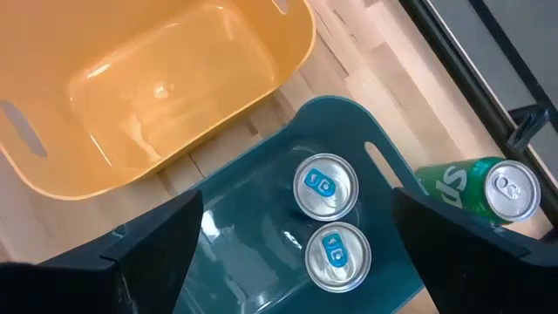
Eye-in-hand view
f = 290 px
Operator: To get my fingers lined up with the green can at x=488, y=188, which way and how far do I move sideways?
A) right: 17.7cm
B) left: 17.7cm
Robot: A
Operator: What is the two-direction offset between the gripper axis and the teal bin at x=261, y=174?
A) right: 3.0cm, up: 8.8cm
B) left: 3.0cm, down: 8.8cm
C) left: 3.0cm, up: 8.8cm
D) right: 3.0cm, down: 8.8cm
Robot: B
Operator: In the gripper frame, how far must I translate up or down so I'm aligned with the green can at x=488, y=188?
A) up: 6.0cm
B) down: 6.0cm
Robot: B
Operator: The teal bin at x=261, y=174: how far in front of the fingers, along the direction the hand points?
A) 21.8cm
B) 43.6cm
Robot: A
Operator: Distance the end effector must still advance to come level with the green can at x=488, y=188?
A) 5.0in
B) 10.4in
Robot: A
